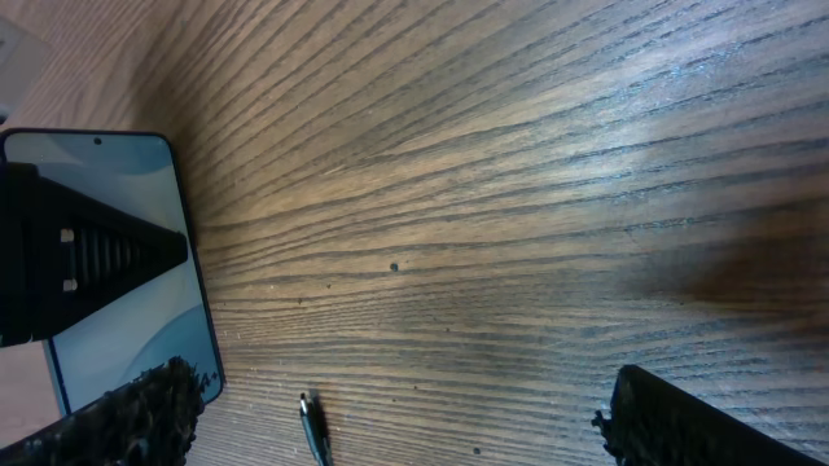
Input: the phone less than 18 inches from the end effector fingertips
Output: yes
